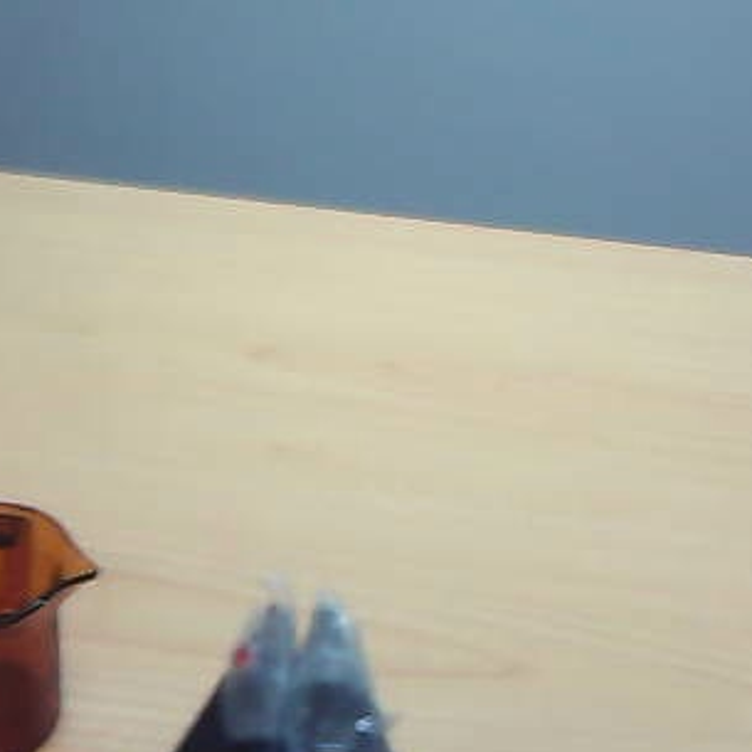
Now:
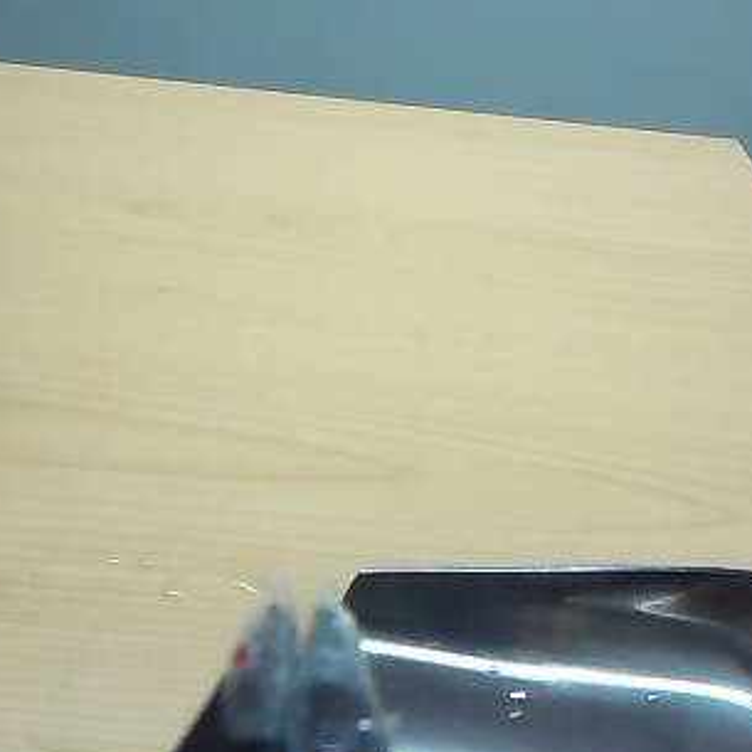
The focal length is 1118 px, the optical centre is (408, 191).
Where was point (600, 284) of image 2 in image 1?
[707, 444]
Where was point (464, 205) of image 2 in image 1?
[569, 350]
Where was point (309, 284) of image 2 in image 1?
[419, 444]
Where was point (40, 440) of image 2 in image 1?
[169, 622]
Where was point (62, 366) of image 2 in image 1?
[187, 537]
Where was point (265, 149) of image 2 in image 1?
[372, 285]
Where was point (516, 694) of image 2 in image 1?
out of view
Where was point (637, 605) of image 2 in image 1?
out of view
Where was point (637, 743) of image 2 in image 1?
out of view
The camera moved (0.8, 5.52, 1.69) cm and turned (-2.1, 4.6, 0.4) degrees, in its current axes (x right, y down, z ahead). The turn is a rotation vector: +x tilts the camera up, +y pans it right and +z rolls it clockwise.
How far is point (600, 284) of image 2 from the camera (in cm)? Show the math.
Match in image 1: (707, 444)
Lens distortion: small
Without the rotation = (707, 444) rotated by (2.1, -4.6, -0.4) degrees = (612, 395)
Parallax in y = 395 − 284 = 111 px
Pixels from centre = 395 − 191 = 204 px
Depth = (focal length × move down − pixels from centre × move ahead) / parallax = (1118 × 5.52 − 204 × 1.69) / 111 = (6171.36 − 344.76) / 111 = 5826.6 / 111 = 52.5 cm
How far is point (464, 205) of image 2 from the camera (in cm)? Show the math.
Match in image 1: (569, 350)
Lens distortion: small
Without the rotation = (569, 350) rotated by (2.1, -4.6, -0.4) degrees = (479, 306)
Parallax in y = 306 − 205 = 101 px
Pixels from centre = 306 − 191 = 115 px
Depth = (focal length × move down − pixels from centre × move ahead) / parallax = (1118 × 5.52 − 115 × 1.69) / 101 = (6171.36 − 194.35) / 101 = 5977.01 / 101 = 59.2 cm
